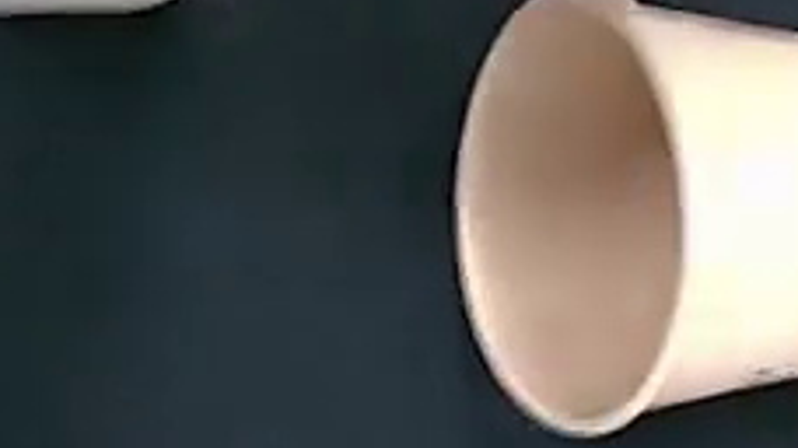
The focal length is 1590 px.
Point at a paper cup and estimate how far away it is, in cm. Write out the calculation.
Pixel: (708, 208)
Endpoints: (712, 393), (790, 38)
Size in pixels = √((790 − 712)² + (393 − 38)²) = 363 px
True size ≈ 5.8 cm
Depth = focal length × true size / size in pixels = 1590 × 5.8 / 363 = 25.4 cm
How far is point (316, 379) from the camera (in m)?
0.29
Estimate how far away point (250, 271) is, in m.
0.29
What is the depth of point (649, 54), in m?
0.24
